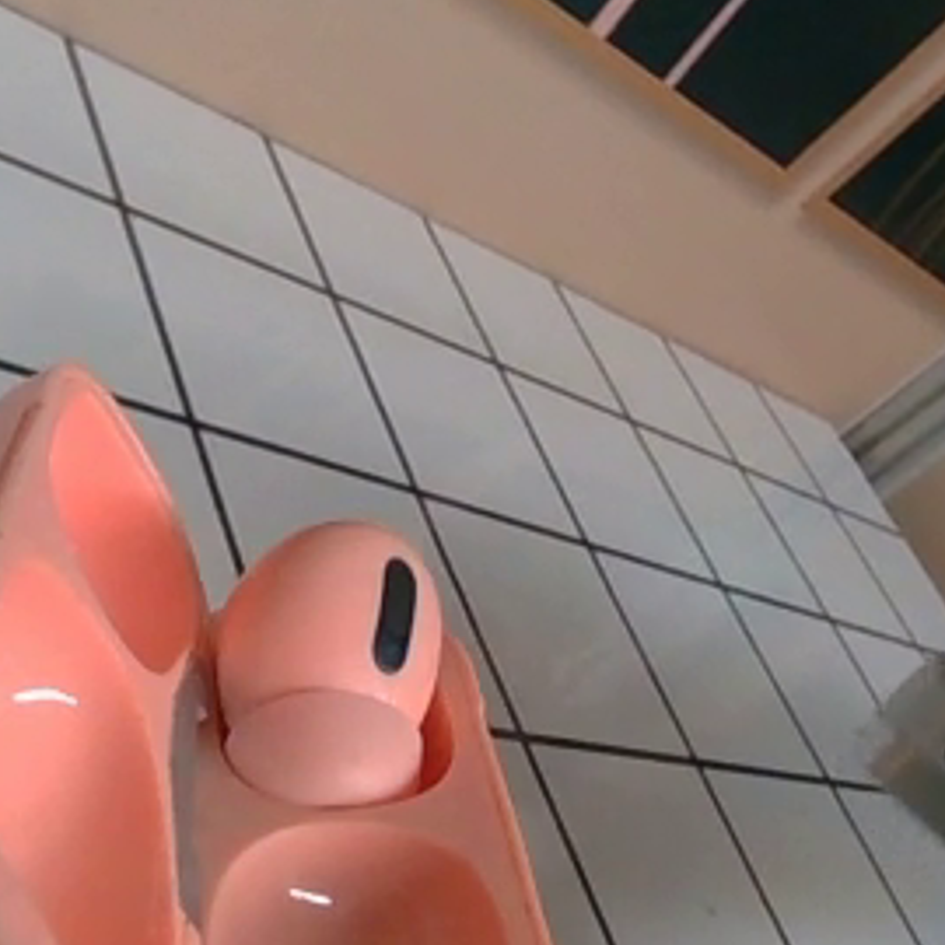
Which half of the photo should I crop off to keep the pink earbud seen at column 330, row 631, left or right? right
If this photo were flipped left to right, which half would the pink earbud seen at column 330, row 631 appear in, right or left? right
